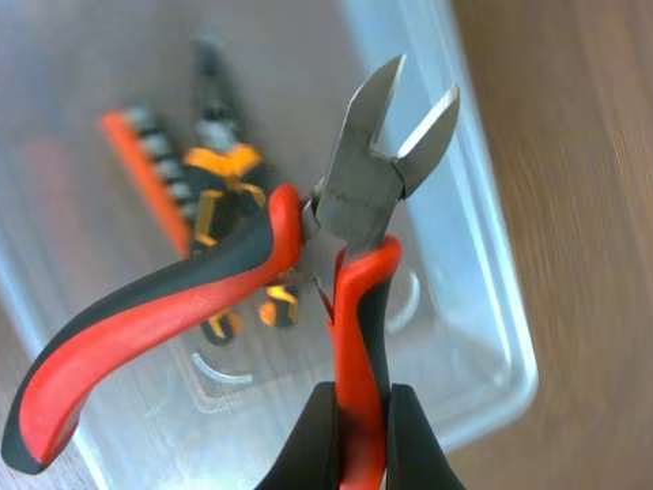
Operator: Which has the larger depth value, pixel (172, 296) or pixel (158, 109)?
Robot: pixel (158, 109)
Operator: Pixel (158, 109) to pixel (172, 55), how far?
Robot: approx. 3.2 cm
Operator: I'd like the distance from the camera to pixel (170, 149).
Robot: approx. 26.3 cm
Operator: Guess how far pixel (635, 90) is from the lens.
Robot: approx. 28.4 cm
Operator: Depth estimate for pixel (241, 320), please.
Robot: approx. 27.7 cm
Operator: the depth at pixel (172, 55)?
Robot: approx. 25.8 cm
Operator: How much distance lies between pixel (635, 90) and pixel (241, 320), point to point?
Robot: approx. 30.4 cm
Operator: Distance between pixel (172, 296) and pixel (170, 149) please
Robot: approx. 19.7 cm
